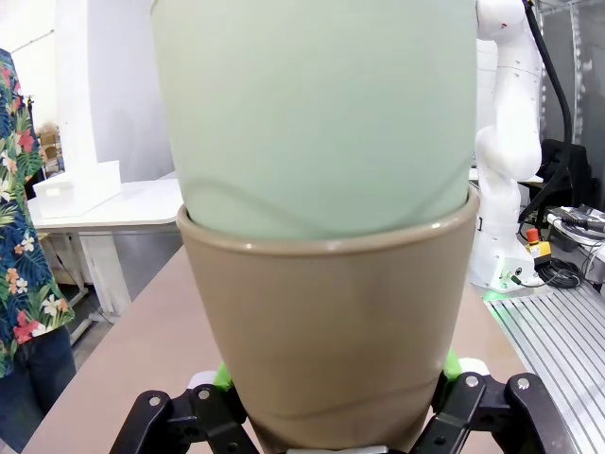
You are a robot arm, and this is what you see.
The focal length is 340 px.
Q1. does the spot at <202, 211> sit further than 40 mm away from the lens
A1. Yes

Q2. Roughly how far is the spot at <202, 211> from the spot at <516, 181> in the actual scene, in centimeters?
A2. Approximately 78.9 cm

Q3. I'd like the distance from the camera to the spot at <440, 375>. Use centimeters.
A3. Approximately 9.9 cm

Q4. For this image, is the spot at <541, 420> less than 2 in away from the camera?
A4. No

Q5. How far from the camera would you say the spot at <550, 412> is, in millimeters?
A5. Approximately 65 mm

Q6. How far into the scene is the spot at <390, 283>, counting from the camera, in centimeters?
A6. Approximately 6.5 cm

